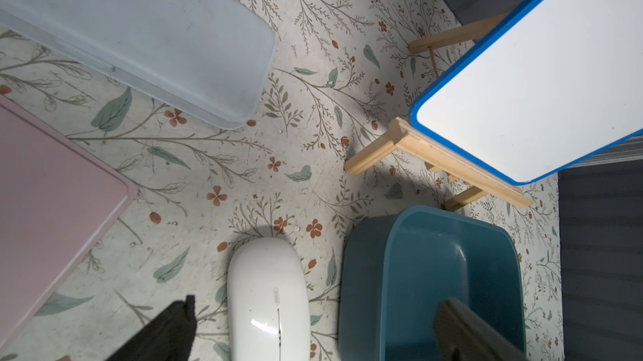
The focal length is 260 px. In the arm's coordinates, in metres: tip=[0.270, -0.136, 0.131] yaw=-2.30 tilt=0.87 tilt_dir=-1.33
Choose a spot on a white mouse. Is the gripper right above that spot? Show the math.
White mouse: pixel (267, 286)
Going straight down, the gripper lands at: (230, 273)
Offset right in the picture: about 0.023 m
Offset up in the picture: about -0.009 m
Picture right, in the arm's axes = (cos(yaw), sin(yaw)) = (cos(-2.30), sin(-2.30)) = (-0.666, -0.746)
Picture up, in the arm's axes = (-sin(yaw), cos(yaw)) = (0.746, -0.666)
Move = offset right * picture right + offset up * picture up = 0.023 * (-0.666, -0.746) + (-0.009) * (0.746, -0.666) = (-0.022, -0.011) m
Target = tip + move = (0.270, -0.136) + (-0.022, -0.011) = (0.248, -0.147) m
Length of the move = sqrt((-0.022)^2 + (-0.011)^2) = 0.025 m
Lined up (within 0.02 m)? 0.025 >= 0.02, so no
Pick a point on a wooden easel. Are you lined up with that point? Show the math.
Wooden easel: pixel (401, 137)
Going straight down, the gripper lands at: (230, 273)
Offset right in the picture: about 0.104 m
Offset up in the picture: about 0.091 m
Picture right, in the arm's axes = (cos(yaw), sin(yaw)) = (cos(-2.30), sin(-2.30)) = (-0.666, -0.746)
Picture up, in the arm's axes = (-sin(yaw), cos(yaw)) = (0.746, -0.666)
Move = offset right * picture right + offset up * picture up = 0.104 * (-0.666, -0.746) + 0.091 * (0.746, -0.666) = (-0.001, -0.138) m
Target = tip + move = (0.270, -0.136) + (-0.001, -0.138) = (0.269, -0.274) m
Length of the move = sqrt((-0.001)^2 + (-0.138)^2) = 0.138 m
Lined up (within 0.02 m)? 0.138 >= 0.02, so no
